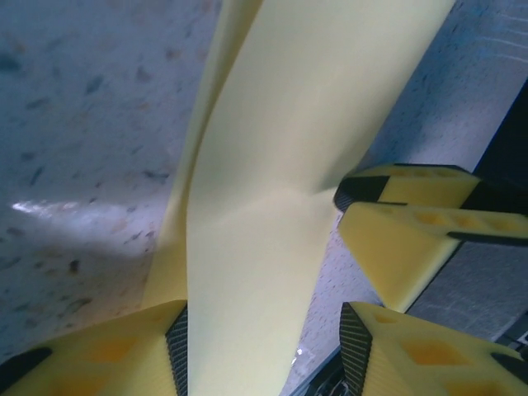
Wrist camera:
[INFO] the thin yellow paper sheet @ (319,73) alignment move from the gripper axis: right 1.5 cm, up 6.2 cm
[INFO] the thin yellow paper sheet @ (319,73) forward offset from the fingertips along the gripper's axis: 3.8 cm
